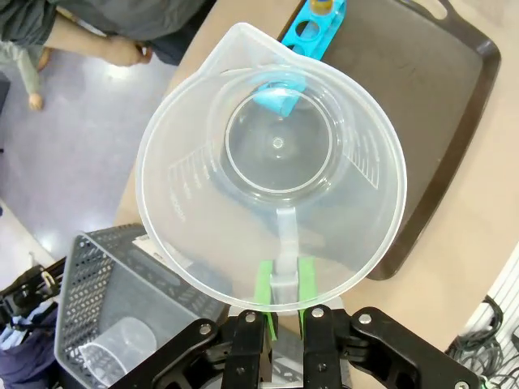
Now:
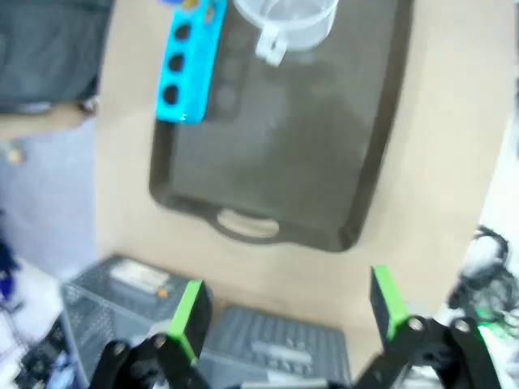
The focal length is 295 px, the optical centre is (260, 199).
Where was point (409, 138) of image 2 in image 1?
[461, 192]
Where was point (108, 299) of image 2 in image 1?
[130, 267]
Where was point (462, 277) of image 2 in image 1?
[458, 337]
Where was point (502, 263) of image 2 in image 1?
[493, 332]
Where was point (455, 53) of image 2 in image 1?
[513, 130]
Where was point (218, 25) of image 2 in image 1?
[330, 36]
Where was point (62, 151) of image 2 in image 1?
[82, 113]
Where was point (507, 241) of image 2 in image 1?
[503, 313]
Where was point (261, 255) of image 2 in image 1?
hidden
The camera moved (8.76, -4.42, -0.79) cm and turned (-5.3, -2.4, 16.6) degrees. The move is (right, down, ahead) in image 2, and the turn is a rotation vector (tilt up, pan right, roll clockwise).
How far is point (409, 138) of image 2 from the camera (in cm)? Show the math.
Same point in image 1: (461, 192)
Lens distortion: too large to triangulate
Depth ≈ 33.4 cm
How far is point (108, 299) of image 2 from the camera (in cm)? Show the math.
Same point in image 1: (130, 267)
Lens distortion: too large to triangulate
Depth ≈ 34.0 cm
